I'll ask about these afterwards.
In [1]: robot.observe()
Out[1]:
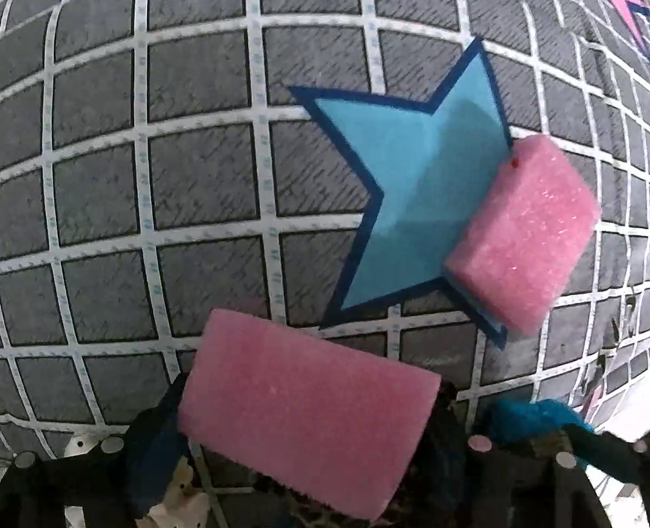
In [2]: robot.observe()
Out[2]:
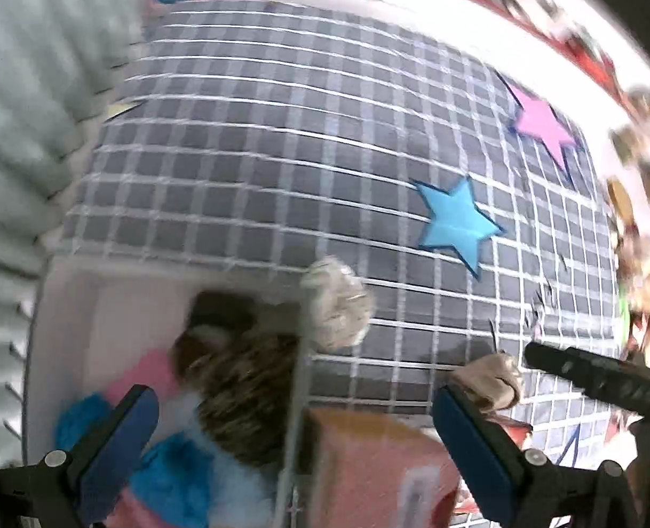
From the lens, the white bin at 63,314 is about 200 mm away.
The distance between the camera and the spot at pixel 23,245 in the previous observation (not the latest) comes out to 90 mm.
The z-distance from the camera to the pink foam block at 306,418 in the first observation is 80 mm.
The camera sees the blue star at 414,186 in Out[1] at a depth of 114 mm.
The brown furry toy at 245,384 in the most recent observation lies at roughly 198 mm from the camera.
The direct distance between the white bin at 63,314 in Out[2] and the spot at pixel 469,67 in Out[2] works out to 632 mm.
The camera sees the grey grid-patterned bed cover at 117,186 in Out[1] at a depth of 96 mm.
